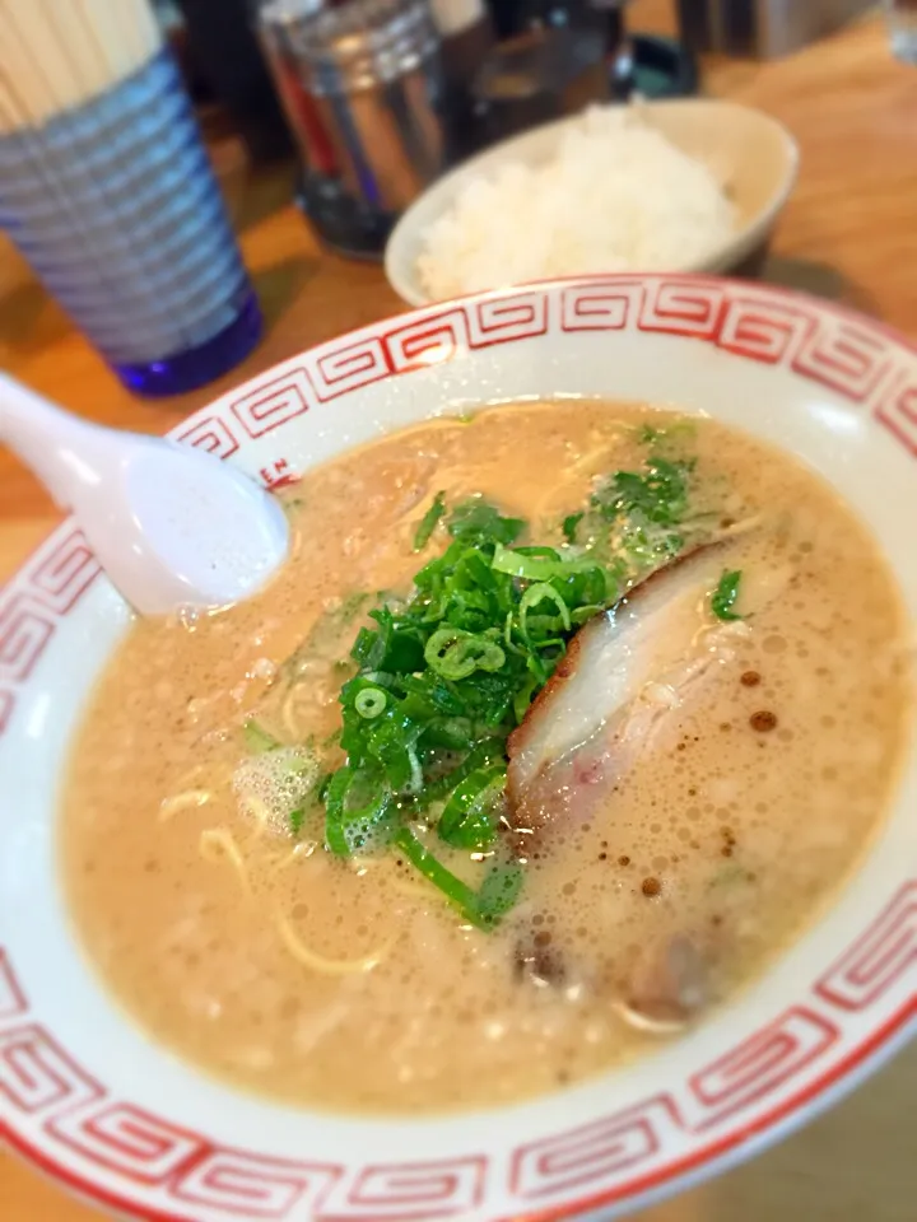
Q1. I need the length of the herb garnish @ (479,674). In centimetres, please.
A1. 10

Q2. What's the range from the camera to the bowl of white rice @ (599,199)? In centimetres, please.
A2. 44

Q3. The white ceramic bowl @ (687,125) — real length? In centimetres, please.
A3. 11

